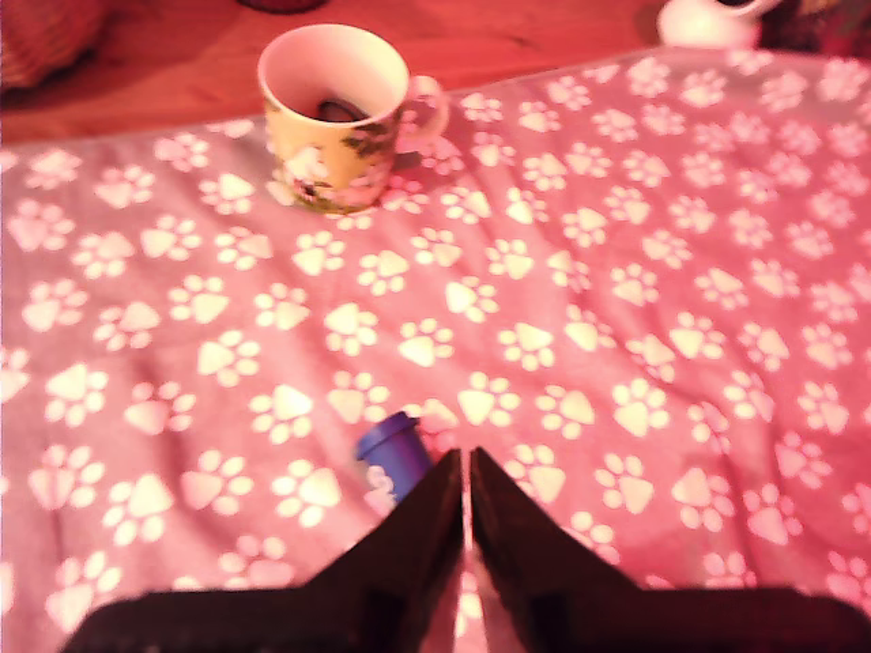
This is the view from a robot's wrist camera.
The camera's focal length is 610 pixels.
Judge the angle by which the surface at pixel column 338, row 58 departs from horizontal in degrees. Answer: 81 degrees
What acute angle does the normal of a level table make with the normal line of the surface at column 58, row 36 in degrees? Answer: 84 degrees
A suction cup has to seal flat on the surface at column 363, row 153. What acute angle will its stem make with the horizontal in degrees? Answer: 4 degrees
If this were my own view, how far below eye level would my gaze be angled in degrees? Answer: 60 degrees
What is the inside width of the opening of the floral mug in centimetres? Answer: 7.7 cm
